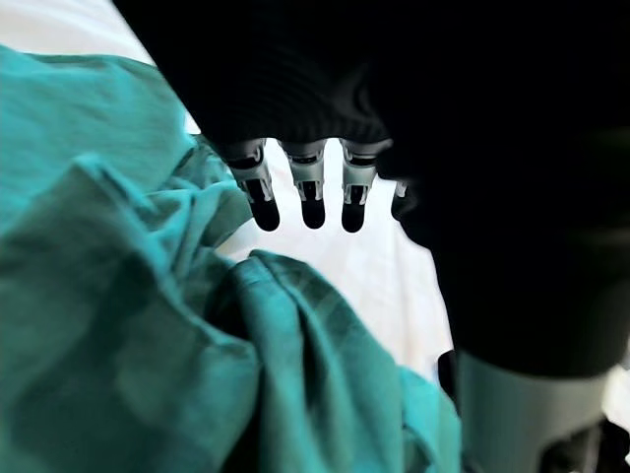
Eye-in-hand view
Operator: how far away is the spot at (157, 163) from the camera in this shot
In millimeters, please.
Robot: I'd say 208 millimeters.
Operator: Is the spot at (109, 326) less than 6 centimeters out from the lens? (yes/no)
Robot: No.
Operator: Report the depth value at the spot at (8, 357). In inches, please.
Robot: Its depth is about 4.4 inches.
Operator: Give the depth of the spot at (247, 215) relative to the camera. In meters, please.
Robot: Its depth is about 0.237 meters.
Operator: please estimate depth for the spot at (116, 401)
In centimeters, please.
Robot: Roughly 12.4 centimeters from the viewpoint.
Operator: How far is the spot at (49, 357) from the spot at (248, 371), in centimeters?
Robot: The distance is about 8.0 centimeters.
